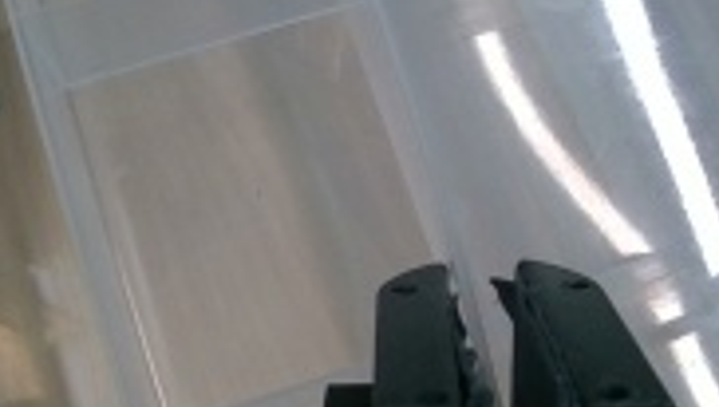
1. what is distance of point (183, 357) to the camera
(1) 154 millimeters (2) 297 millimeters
2
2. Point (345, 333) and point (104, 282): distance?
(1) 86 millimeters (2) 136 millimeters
1
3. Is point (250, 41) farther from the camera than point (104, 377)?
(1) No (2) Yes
2
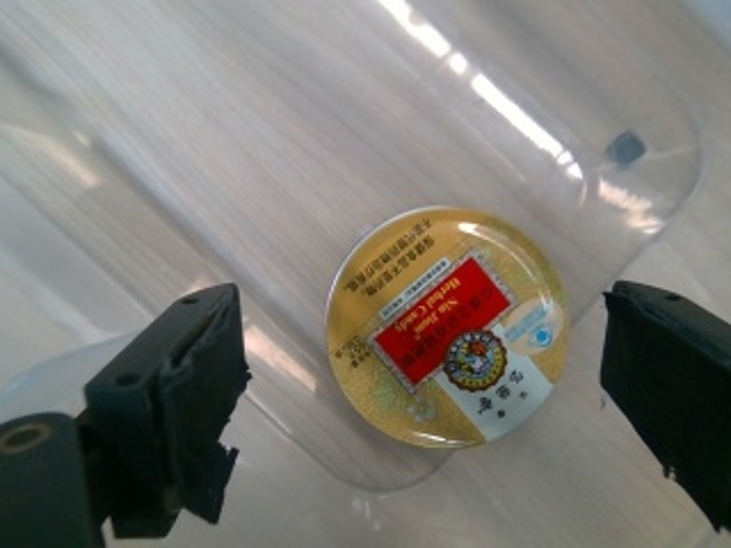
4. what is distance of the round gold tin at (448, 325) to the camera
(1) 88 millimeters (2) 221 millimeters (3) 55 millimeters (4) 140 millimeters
4
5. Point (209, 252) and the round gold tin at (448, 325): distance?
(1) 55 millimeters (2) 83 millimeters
2
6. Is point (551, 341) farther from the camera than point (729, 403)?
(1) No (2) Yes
2
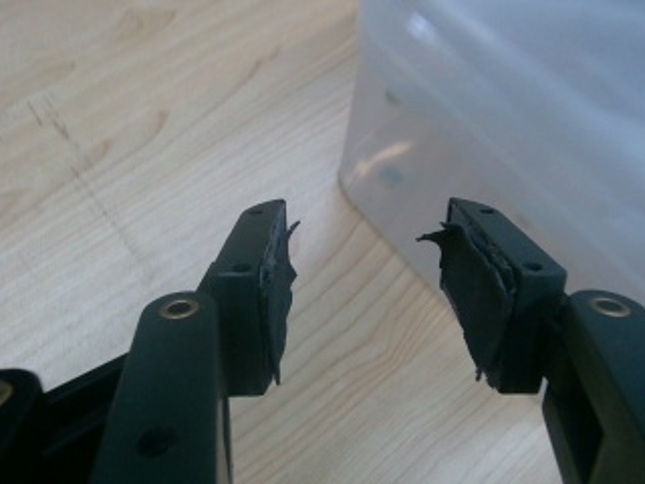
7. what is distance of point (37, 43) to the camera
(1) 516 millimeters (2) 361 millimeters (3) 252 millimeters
3
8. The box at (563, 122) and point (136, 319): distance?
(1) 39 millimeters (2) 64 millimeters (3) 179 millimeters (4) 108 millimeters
3
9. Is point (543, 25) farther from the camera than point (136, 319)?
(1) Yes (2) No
2
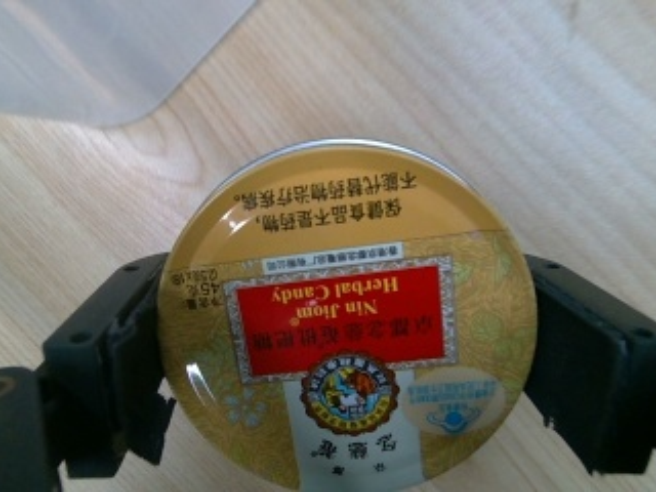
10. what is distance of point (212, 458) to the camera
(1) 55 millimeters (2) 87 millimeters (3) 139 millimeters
3
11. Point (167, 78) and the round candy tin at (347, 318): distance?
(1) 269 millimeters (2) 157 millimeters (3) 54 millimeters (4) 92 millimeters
4
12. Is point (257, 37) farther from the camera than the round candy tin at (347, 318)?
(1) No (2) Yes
2
